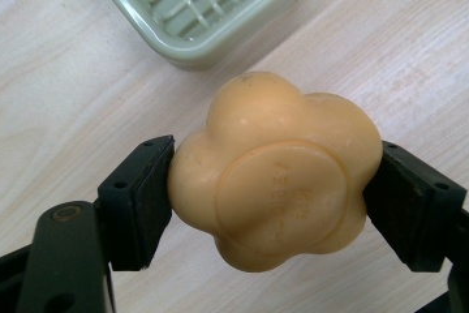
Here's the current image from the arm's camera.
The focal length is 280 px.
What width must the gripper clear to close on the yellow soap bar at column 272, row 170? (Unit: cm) 6.3
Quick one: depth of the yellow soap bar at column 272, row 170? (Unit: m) 0.075
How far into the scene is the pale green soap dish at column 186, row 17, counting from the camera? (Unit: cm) 14.3
